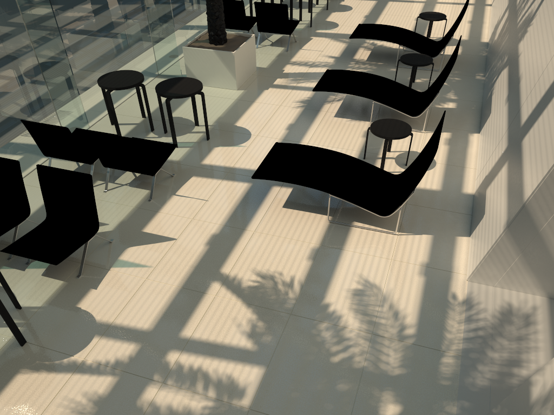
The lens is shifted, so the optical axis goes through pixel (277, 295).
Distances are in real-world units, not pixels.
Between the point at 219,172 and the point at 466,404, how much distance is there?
4425mm

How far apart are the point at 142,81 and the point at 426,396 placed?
5987mm

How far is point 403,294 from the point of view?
488 cm

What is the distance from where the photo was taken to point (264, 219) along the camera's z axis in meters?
5.82

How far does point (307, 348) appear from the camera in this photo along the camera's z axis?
174 inches

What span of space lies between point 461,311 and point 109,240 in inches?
156

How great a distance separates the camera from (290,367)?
4.26m

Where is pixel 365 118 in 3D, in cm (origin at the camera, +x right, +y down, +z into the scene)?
(146, -290, 771)

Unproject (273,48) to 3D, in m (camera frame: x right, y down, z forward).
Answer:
(-0.07, -5.25, 10.04)

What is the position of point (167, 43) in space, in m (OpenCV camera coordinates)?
(-1.99, -4.59, 8.59)

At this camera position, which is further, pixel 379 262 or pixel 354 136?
pixel 354 136

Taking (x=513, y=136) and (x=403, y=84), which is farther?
(x=403, y=84)

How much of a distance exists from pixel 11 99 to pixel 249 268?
156 inches

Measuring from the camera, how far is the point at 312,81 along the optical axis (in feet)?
28.8

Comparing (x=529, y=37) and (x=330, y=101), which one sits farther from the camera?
(x=330, y=101)

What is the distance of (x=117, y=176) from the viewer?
6554 millimetres

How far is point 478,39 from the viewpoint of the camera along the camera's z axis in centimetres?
1029

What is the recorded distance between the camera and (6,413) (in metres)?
3.98

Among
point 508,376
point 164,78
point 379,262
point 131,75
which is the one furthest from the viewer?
point 164,78

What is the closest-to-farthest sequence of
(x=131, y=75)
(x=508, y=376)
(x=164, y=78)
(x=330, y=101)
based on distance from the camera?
(x=508, y=376), (x=131, y=75), (x=330, y=101), (x=164, y=78)

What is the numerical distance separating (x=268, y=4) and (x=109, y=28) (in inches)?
137

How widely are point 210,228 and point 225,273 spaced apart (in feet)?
2.73

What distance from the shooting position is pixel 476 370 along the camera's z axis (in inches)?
166
